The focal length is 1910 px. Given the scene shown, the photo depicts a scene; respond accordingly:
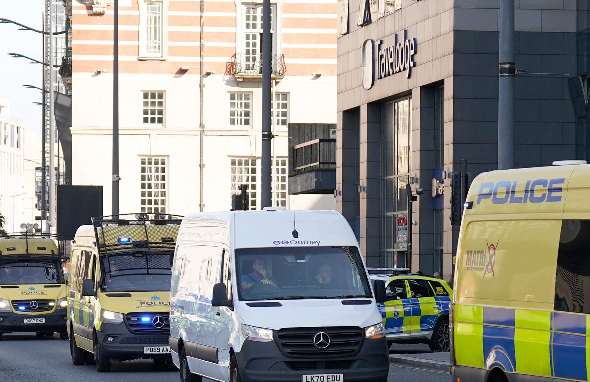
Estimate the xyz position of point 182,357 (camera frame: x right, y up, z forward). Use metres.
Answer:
(-1.57, -2.32, 26.56)

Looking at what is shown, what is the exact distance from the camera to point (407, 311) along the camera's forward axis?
37.4 metres

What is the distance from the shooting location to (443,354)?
36.1m

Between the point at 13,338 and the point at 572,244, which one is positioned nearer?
the point at 572,244

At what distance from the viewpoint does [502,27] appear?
1069 inches

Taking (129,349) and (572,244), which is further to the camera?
(129,349)

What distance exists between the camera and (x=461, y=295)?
1759 centimetres

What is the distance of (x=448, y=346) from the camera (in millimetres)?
39599

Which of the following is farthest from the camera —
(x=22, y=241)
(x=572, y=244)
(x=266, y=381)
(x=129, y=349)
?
(x=22, y=241)

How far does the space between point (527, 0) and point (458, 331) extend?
36964 mm

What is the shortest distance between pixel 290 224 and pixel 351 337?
6.11ft

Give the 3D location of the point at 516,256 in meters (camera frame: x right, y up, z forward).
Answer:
(1.89, -0.55, 16.27)

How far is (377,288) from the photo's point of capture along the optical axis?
36.3 m

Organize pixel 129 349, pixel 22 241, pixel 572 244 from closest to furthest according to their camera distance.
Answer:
1. pixel 572 244
2. pixel 129 349
3. pixel 22 241

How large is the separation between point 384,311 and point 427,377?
6869 millimetres

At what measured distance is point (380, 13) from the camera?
2429 inches

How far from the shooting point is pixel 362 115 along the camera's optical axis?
2502 inches

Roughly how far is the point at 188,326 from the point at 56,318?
23.3 metres

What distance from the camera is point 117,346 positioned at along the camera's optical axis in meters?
31.7

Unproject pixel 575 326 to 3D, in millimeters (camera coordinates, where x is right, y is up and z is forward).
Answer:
(2224, -1072, 15049)

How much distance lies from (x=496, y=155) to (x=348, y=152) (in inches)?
456

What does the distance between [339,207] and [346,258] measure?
42.2 m

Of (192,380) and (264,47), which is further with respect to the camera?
(264,47)
